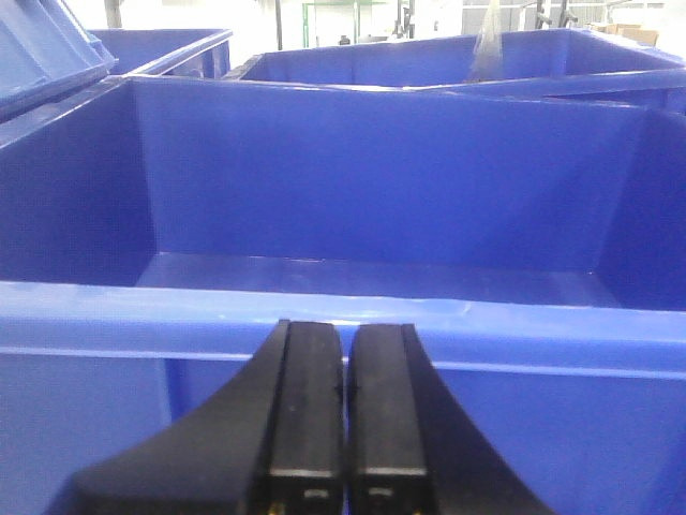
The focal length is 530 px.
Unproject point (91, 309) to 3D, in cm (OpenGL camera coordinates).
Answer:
(-7.8, -2.5, -17.4)

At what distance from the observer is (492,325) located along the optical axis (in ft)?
0.568

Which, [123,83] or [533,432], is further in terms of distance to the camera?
[123,83]

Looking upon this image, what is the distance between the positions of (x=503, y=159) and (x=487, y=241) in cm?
8.1

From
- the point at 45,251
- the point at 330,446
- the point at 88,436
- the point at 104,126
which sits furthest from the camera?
the point at 104,126

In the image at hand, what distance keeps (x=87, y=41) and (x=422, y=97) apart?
298 millimetres

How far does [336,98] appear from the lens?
0.446 meters

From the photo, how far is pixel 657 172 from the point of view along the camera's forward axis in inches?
17.19

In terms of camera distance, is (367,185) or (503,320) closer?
(503,320)

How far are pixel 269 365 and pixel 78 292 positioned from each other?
0.104m

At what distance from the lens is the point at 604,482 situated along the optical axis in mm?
222

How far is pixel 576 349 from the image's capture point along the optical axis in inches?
6.74

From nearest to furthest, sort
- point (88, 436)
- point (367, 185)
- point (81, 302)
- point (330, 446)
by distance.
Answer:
point (330, 446), point (81, 302), point (88, 436), point (367, 185)

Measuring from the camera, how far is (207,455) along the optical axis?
0.221ft

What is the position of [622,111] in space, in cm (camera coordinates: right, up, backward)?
(24.9, 10.5, -45.6)

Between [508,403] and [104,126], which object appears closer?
[508,403]

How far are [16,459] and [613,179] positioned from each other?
48.3 centimetres

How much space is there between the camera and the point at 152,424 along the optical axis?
195 millimetres

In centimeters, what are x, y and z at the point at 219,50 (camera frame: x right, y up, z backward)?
(-17.9, 29.3, -85.2)

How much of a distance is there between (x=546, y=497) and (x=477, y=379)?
8.4 cm

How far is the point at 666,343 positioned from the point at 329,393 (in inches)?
5.14

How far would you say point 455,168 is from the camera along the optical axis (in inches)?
18.66

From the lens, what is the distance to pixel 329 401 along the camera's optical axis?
9.2 cm
